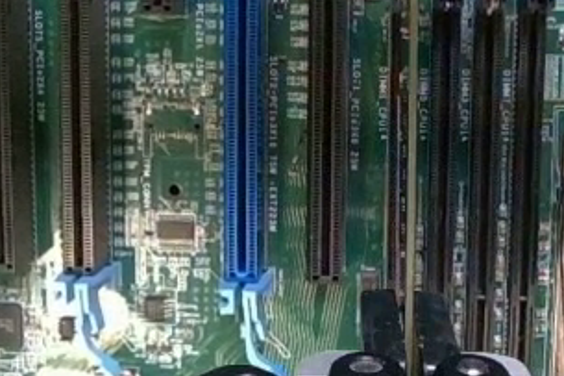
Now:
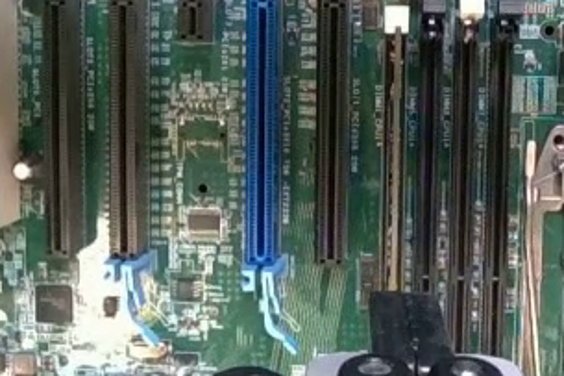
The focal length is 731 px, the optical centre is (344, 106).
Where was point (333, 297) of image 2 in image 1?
[330, 318]
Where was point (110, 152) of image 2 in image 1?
[62, 147]
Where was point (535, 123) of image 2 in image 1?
out of view
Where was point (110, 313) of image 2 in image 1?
[66, 337]
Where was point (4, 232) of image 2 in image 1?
out of view
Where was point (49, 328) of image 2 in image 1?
out of view
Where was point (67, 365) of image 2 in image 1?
out of view
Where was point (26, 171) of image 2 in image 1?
out of view
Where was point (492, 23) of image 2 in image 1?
out of view
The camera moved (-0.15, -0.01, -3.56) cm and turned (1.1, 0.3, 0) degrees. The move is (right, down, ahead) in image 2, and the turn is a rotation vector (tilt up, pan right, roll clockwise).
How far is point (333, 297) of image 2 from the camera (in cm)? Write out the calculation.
In image 1: (330, 318)
Lens distortion: small
Corrected for the turn = (330, 318) rotated by (-1.1, -0.3, 0) degrees = (326, 333)
Disparity in y = 333 - 297 = 36 px
Pixels from centre = 333 - 106 = 227 px
Depth = (focal length × move down - pixels from centre × move ahead) / disparity = (731 × (-0.01) - 227 × (-3.56)) / 36 = (-7.31 - (-808.12)) / 36 = 800.81 / 36 = 22.2 cm
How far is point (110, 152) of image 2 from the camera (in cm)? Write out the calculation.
In image 1: (62, 147)
Lens distortion: small
Corrected for the turn = (62, 147) rotated by (-1.1, -0.3, 0) degrees = (57, 161)
Disparity in x = 57 - 110 = -53 px
Pixels from centre = 57 - 344 = -287 px
Depth = (focal length × move right - pixels from centre × move ahead) / disparity = (731 × (-0.15) - (-287) × (-3.56)) / (-53) = (-109.65 - 1021.72) / (-53) = -1131.37 / (-53) = 21.3 cm
